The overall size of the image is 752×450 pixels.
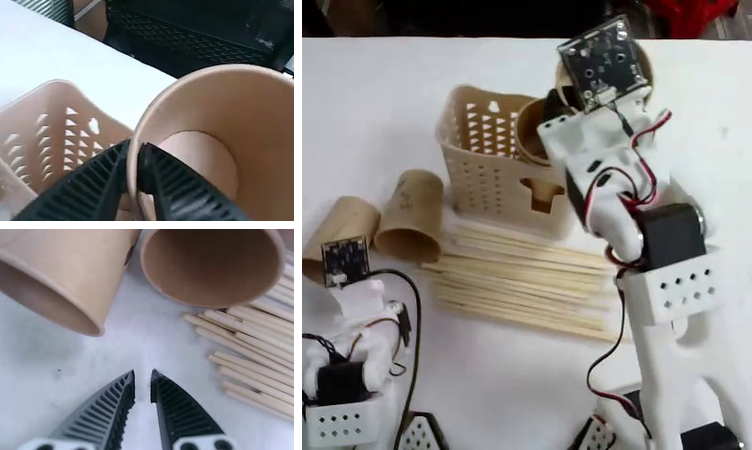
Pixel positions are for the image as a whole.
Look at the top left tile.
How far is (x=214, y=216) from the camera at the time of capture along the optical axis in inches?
3.51

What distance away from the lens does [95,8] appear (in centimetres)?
130.0

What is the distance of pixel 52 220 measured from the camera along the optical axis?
0.09 m

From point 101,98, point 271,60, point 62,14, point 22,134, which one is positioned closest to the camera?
point 22,134

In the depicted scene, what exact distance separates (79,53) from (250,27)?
0.34 m

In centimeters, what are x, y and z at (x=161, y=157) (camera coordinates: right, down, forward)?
(0.5, 1.7, 11.6)

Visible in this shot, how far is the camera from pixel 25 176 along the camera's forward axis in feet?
0.93

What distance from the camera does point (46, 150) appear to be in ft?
0.95

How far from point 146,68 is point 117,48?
377 millimetres

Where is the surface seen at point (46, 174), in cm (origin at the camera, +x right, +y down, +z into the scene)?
(-9.5, 6.0, 31.4)

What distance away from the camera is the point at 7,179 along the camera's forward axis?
218 millimetres

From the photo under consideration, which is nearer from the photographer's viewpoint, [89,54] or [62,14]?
[89,54]

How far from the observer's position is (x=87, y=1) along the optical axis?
1.27 meters

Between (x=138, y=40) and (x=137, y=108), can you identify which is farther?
(x=138, y=40)

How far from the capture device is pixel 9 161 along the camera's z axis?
251mm

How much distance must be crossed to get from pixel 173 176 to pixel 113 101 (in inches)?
13.58

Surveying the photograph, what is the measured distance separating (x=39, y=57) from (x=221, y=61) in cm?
41.4
